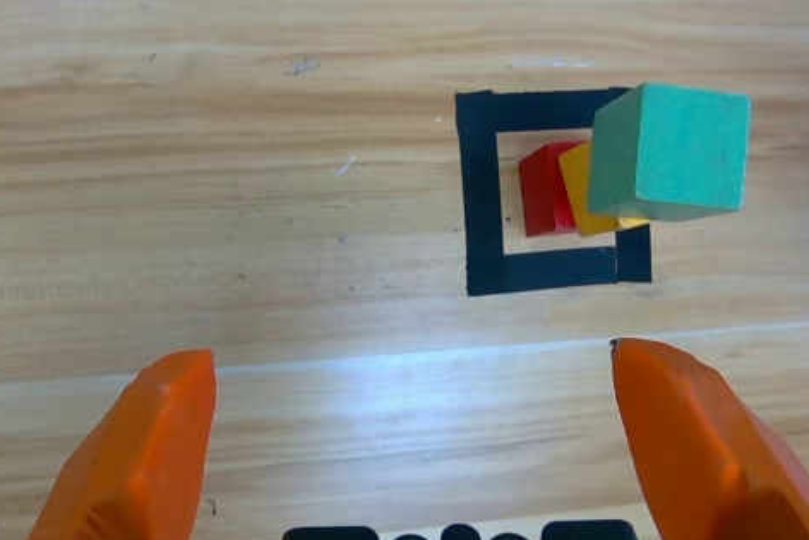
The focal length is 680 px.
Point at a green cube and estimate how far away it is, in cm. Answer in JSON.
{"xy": [671, 146], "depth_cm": 23.0}
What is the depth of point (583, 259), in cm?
35.4
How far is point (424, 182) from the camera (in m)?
0.342
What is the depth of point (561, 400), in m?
0.356
